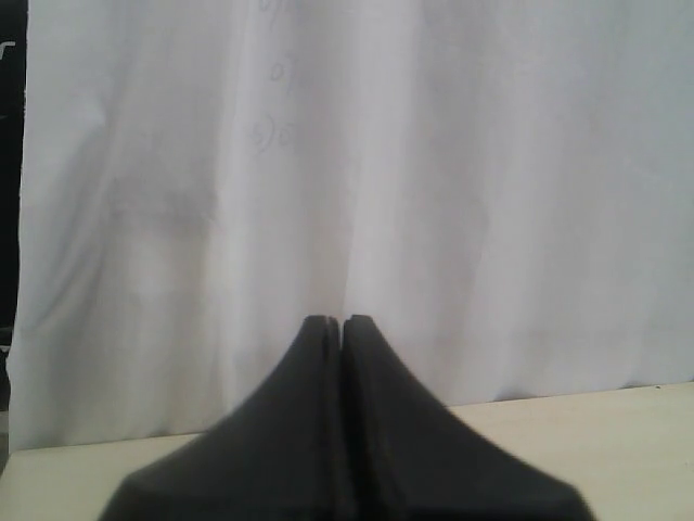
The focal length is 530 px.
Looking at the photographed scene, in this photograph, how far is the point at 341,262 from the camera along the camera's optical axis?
691mm

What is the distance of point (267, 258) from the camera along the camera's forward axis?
26.20 inches

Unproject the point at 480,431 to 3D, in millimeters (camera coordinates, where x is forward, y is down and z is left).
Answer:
(768, 278, -194)

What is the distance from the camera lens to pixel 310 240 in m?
0.670

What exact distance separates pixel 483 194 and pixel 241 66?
0.348 m

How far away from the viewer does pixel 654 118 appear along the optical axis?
728mm

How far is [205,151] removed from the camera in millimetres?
595

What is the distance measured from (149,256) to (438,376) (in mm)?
451

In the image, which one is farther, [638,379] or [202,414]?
[638,379]

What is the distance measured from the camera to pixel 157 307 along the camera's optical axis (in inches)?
25.56

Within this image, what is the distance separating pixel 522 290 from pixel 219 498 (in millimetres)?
780

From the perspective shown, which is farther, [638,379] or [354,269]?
[638,379]

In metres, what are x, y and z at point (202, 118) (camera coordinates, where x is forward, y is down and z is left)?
(0.582, -0.128, 0.155)

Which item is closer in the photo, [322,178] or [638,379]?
[322,178]

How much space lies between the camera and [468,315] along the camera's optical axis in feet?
2.544

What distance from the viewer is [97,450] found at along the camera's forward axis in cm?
68.5

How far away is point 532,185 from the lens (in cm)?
72.2

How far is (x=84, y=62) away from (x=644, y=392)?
933 millimetres

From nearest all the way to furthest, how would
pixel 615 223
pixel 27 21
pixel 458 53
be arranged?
1. pixel 27 21
2. pixel 458 53
3. pixel 615 223

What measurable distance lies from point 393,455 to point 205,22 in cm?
56.6

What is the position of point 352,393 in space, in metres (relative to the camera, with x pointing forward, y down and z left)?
(0.087, 0.026, -0.001)

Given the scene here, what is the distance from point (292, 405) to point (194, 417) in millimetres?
708

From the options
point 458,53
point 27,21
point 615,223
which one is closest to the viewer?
point 27,21
